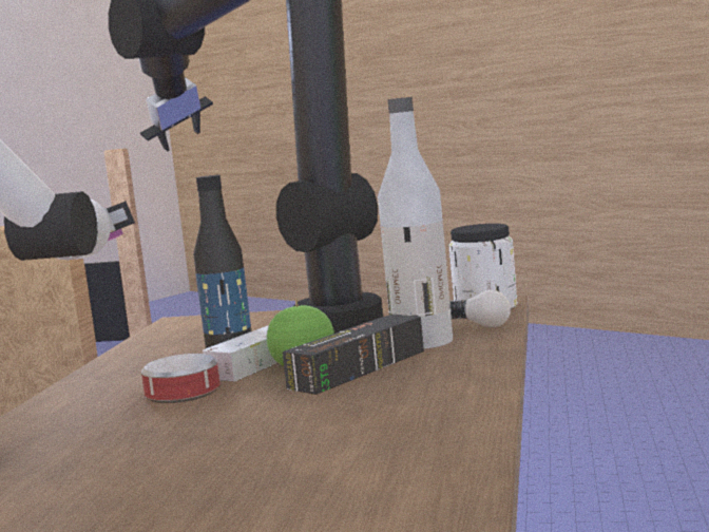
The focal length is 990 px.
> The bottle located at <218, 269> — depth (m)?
1.20
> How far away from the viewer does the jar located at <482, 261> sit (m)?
1.32
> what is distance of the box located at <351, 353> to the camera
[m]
1.09
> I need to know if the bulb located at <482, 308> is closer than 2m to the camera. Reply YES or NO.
YES
